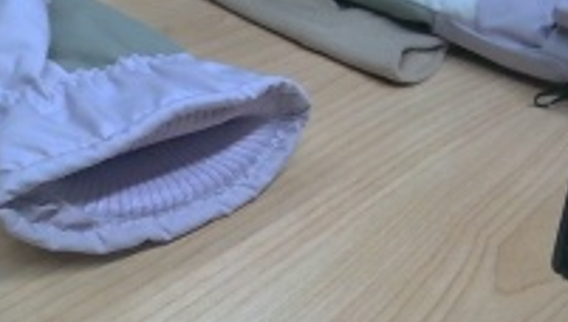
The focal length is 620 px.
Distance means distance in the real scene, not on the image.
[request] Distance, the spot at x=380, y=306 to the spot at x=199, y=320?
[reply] roughly 54 millimeters
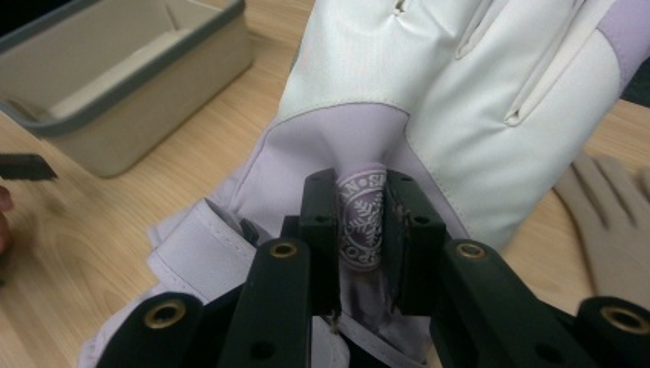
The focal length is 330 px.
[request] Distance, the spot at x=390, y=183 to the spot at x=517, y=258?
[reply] roughly 233 millimeters
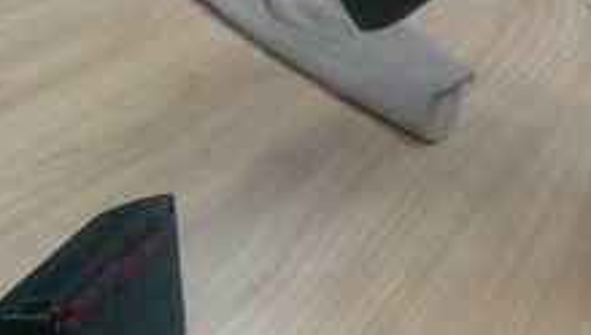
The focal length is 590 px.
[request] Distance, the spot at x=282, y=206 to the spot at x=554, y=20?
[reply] roughly 293 millimeters
